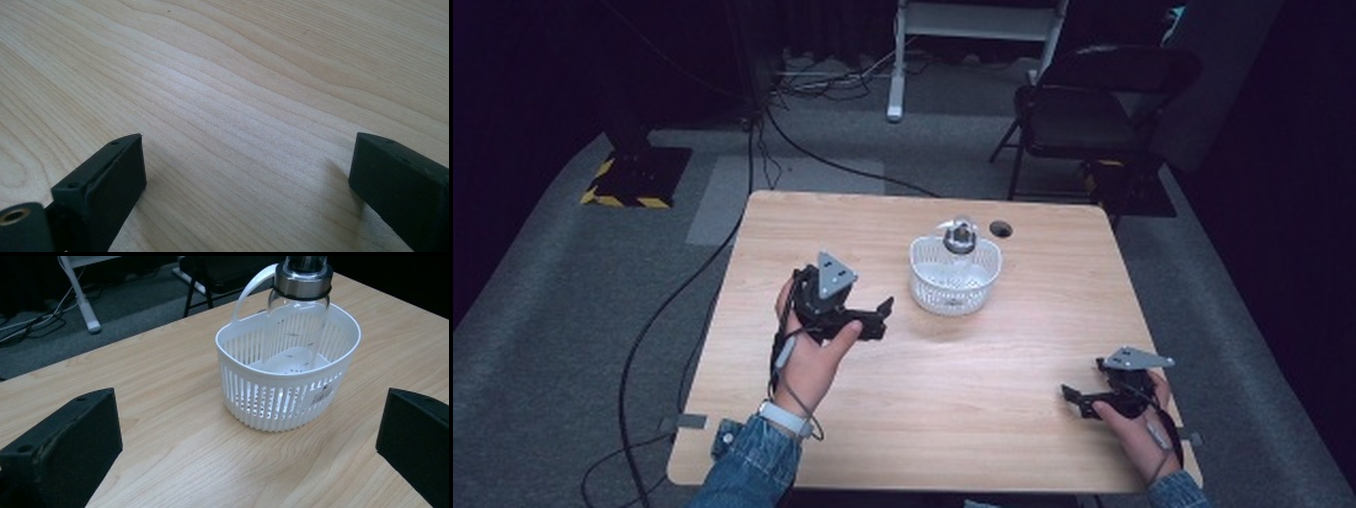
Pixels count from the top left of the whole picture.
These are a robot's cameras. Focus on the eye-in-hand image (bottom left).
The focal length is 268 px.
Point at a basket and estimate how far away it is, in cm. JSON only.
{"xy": [288, 375], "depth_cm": 23.9}
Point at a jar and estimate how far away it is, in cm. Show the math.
Position in the image: (300, 311)
Edge pixels: (267, 307), (326, 313)
Span in pixels = √((326 - 267)² + (313 - 307)²) = 59 px
Physical span ≈ 5.4 cm
Depth = focal length × physical span / span in pixels = 268 × 5.4 / 59 = 24.5 cm
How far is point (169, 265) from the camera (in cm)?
220.0
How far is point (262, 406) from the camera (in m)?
0.280
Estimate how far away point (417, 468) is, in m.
0.076
